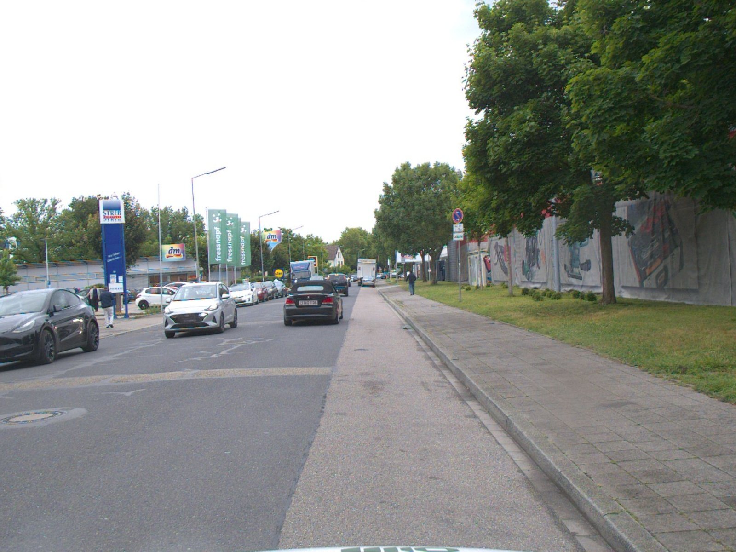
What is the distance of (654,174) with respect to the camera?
11.7 m

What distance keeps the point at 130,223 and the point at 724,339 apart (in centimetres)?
3841

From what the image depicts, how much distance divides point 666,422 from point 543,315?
42.6ft

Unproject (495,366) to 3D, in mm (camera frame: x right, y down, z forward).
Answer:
(1889, 1280, 11016)

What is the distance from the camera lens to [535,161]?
18496 millimetres

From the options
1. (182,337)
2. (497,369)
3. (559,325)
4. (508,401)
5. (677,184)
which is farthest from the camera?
(182,337)

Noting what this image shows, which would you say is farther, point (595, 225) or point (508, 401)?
point (595, 225)

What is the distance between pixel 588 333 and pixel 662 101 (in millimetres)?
4284

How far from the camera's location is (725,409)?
692cm

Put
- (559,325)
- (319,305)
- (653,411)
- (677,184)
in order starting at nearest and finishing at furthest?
1. (653,411)
2. (677,184)
3. (559,325)
4. (319,305)

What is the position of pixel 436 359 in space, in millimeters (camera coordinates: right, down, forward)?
(1263, 1466, 13632)

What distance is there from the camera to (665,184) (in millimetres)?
11633

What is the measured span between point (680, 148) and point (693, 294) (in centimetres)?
1017

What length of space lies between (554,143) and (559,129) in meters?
0.34

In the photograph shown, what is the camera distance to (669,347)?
1085 centimetres

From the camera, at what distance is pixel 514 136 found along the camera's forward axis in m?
18.9

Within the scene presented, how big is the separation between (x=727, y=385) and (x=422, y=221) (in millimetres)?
54548

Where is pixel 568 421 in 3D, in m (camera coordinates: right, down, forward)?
(1.87, 1.29, 6.95)

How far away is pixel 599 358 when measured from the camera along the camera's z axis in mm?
10985

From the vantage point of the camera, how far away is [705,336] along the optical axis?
1158 centimetres

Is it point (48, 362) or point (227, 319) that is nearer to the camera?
point (48, 362)

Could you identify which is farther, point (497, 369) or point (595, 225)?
point (595, 225)

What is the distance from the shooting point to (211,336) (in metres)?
20.2
